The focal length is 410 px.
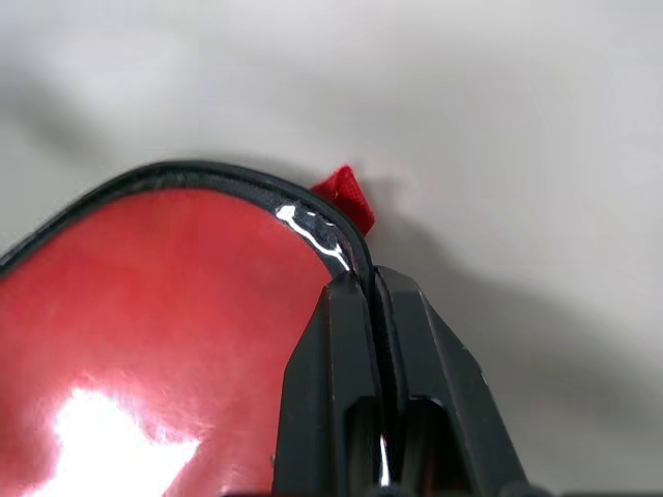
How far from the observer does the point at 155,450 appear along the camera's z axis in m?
0.107

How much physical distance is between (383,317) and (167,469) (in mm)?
75

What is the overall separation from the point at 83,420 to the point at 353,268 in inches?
3.56

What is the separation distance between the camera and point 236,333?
4.21 inches

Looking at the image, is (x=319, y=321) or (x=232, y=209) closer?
(x=319, y=321)

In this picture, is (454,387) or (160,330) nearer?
(454,387)

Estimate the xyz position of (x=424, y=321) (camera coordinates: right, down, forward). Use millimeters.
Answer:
(18, 13, 72)

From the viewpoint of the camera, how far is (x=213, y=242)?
11.6 cm

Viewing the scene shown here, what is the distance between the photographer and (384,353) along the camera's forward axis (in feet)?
0.232

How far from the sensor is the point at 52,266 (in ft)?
0.440

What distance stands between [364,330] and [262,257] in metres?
0.048

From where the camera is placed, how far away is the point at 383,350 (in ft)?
0.235

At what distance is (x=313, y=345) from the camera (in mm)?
70

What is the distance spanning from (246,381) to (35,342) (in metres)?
0.076

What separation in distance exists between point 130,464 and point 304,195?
0.284ft

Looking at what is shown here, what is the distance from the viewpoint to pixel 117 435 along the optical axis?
4.41 inches

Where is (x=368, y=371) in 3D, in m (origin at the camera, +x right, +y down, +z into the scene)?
(0.007, 0.019, 0.063)

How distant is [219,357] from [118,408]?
0.035 m

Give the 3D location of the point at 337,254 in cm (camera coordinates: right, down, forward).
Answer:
(0.3, 0.1, 10.4)

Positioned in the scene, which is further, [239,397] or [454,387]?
[239,397]

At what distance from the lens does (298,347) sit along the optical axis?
0.230 ft
